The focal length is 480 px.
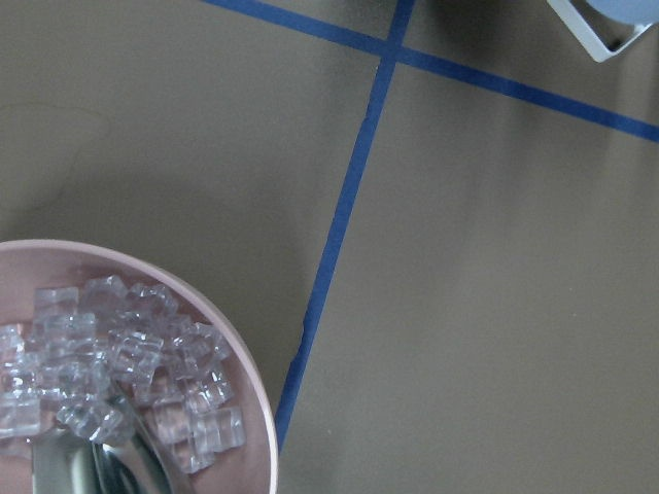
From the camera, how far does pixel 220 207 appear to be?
30.0cm

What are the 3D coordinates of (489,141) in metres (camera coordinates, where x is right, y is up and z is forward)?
(0.101, 0.066, 0.303)

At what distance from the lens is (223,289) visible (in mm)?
302

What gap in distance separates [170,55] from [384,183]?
0.155 m

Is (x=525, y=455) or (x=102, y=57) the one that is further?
(x=525, y=455)

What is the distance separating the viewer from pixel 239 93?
0.296 meters

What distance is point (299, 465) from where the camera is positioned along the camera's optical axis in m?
0.311

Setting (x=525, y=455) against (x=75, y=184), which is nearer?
(x=75, y=184)

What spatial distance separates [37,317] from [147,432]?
8.9 centimetres

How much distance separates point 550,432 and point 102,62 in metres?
0.372

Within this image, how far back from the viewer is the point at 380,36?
29.7cm

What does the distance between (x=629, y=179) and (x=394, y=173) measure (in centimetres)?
15.3

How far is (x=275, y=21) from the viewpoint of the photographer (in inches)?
11.59

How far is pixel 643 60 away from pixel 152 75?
310 millimetres

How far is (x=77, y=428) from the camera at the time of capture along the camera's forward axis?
262 mm

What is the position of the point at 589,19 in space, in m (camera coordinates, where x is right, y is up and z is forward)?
(0.161, 0.141, 0.295)

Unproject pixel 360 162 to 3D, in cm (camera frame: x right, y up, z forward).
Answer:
(1.9, 5.3, 30.1)

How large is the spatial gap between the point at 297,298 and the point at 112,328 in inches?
4.26

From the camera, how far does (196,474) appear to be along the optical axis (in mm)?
278

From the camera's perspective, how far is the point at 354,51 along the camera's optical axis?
297 millimetres
